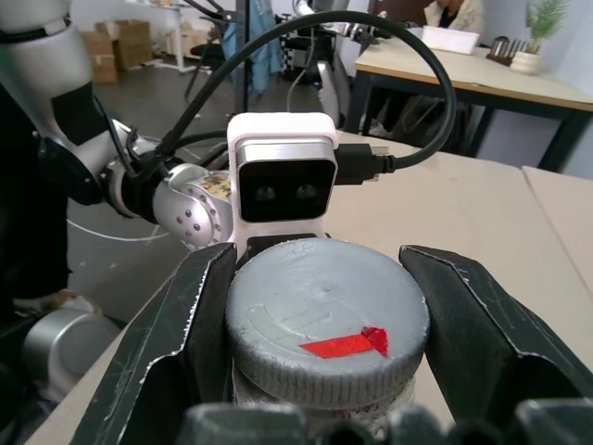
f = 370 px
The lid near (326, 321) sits 7.6 cm from the camera.
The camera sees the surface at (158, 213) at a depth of 28.2 cm.
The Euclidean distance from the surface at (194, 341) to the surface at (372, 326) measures 3.6 cm.
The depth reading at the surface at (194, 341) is 6.2 cm.
